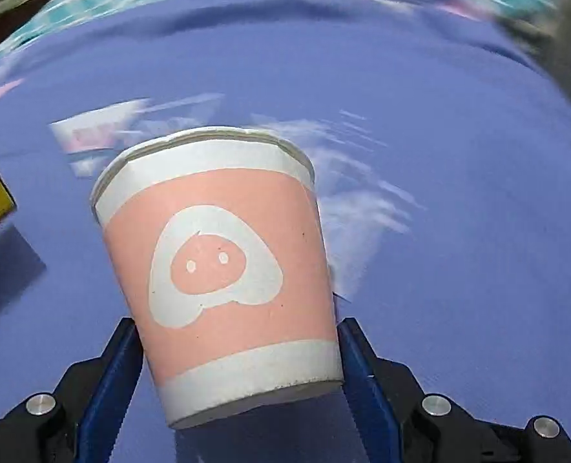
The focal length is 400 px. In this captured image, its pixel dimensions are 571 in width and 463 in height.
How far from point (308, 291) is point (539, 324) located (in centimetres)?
12.9

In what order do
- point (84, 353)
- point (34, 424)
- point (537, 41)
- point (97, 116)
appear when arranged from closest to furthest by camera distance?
point (34, 424)
point (84, 353)
point (97, 116)
point (537, 41)

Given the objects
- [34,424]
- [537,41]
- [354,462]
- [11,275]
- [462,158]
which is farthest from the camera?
[537,41]

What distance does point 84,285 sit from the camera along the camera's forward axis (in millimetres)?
183

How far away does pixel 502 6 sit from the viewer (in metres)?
0.44

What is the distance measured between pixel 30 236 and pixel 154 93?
0.562ft

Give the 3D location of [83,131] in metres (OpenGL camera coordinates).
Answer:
(-0.161, 0.082, -0.285)

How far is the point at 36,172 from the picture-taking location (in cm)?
25.3

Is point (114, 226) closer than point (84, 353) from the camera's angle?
Yes

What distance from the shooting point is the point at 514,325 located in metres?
0.16

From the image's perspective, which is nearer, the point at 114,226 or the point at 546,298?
the point at 114,226

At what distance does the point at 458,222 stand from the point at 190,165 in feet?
0.50

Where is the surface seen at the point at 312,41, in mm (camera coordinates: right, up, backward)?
(31, 189, -366)

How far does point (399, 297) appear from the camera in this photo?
0.17 metres

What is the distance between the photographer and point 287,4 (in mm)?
418

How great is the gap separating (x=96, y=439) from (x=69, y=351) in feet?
0.36

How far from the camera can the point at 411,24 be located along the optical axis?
382 mm

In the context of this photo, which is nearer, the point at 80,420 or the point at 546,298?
the point at 80,420

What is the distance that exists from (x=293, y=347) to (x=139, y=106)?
0.916 ft

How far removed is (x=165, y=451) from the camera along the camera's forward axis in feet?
0.42

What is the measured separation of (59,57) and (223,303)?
501mm

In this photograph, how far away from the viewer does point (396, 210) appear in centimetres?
20.6

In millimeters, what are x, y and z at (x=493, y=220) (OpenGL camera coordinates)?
(114, 6, -197)
